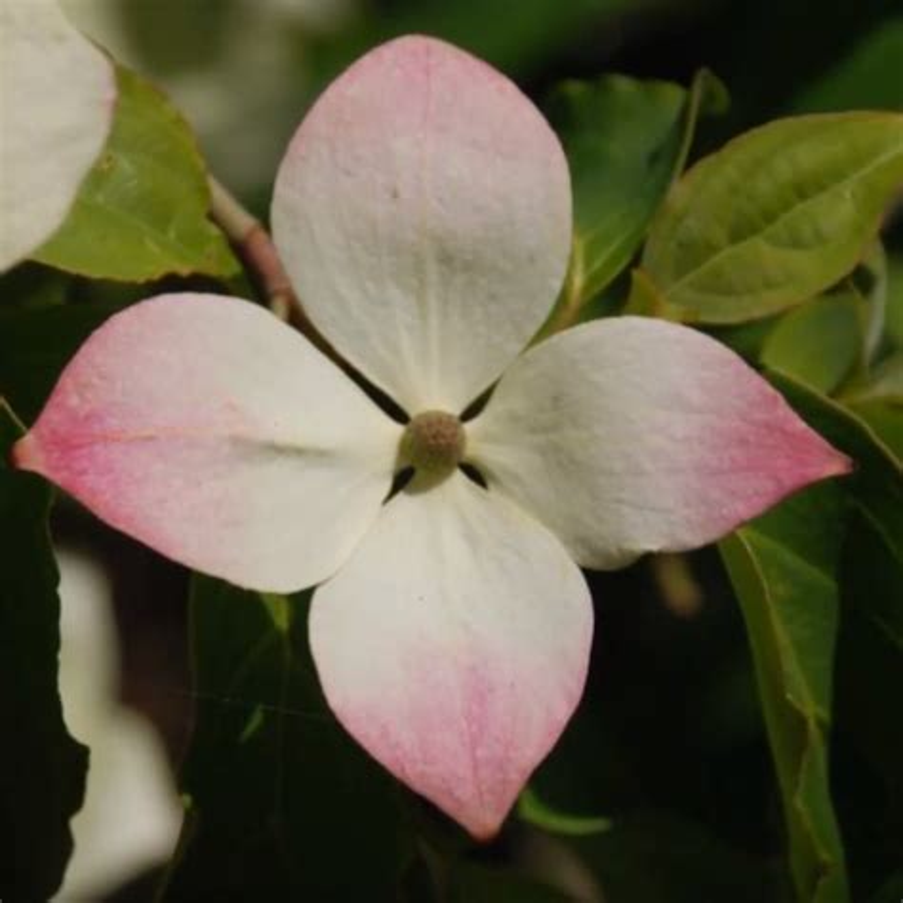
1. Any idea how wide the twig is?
0.4 cm
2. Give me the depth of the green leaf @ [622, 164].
39.0 cm
